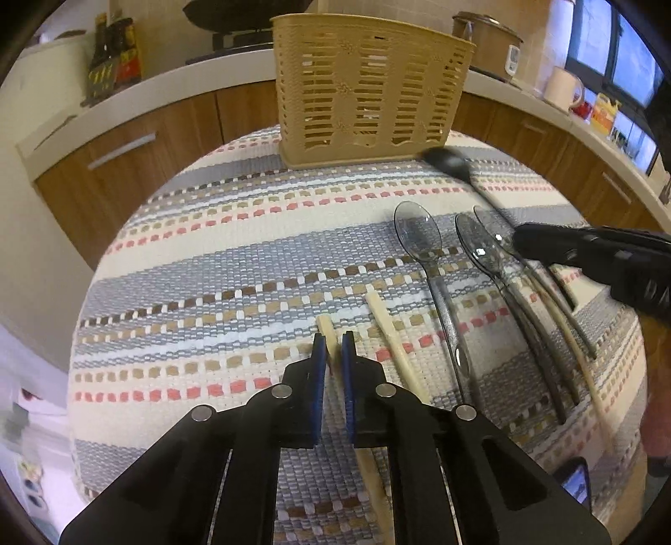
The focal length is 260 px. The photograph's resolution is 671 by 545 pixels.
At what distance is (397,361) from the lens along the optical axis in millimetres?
129

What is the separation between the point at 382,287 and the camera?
6.15 inches

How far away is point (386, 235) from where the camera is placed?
0.595 feet

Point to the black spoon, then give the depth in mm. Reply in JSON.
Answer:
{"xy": [448, 161], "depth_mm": 245}

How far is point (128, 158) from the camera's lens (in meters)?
0.29

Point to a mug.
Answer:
(563, 85)

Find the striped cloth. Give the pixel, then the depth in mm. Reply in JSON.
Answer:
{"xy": [209, 273], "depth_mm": 157}

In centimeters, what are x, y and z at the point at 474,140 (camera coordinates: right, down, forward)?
(21.2, -21.1, 31.0)

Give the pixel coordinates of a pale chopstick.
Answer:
[575, 348]

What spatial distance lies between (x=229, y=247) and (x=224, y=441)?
13.5cm

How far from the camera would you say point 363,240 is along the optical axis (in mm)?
178

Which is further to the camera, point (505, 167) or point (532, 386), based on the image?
point (505, 167)

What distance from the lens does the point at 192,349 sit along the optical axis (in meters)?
0.13

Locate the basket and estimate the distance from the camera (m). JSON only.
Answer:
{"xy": [365, 84], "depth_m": 0.169}

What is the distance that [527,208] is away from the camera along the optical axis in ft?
0.73

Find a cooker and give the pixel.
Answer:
(490, 37)

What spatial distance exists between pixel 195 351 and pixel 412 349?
4.81 inches

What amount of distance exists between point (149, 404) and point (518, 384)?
0.718ft

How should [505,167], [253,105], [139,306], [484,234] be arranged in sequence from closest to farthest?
[139,306] < [484,234] < [505,167] < [253,105]

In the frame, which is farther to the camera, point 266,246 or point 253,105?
point 253,105

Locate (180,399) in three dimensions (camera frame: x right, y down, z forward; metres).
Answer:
(-0.084, 0.065, 0.110)

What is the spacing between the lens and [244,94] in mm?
300

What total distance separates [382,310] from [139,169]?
44.3 centimetres
